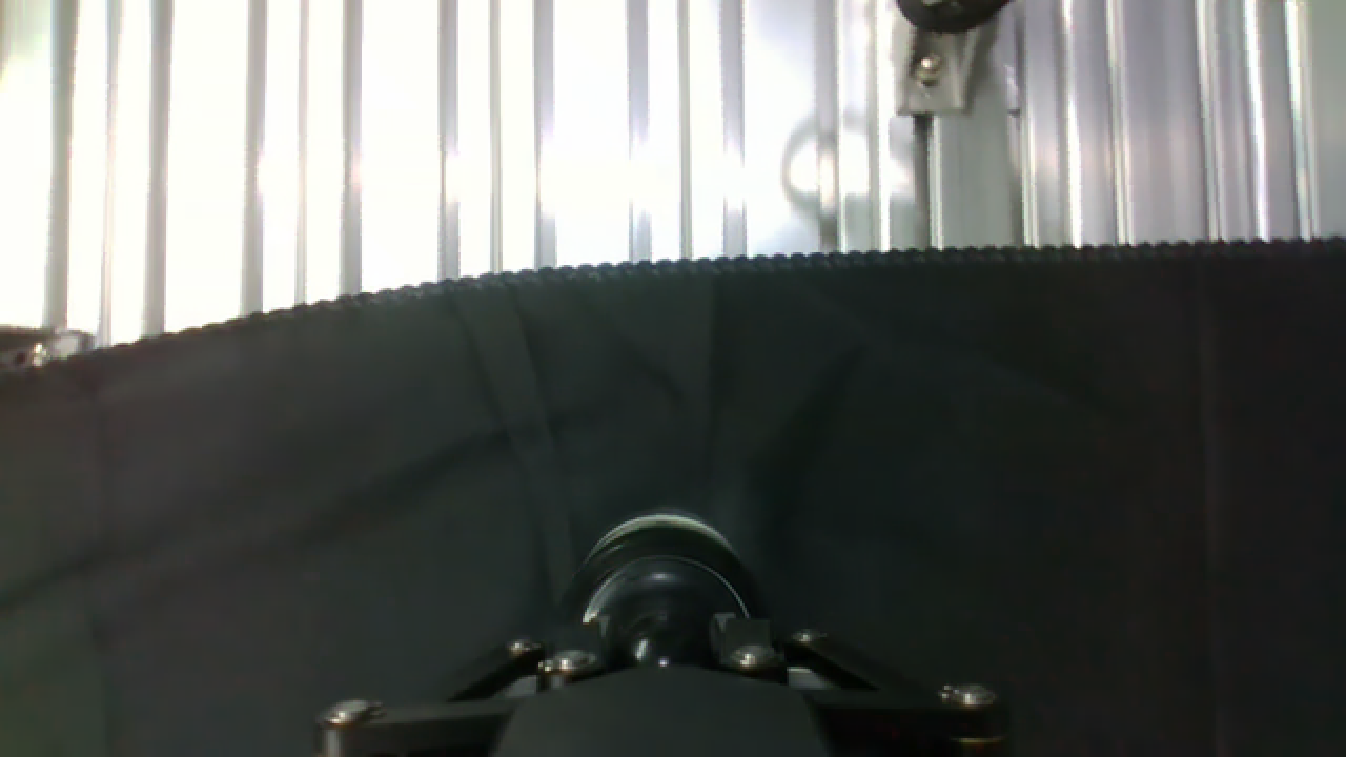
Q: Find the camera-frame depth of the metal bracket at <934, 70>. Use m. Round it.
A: That's 0.40 m.
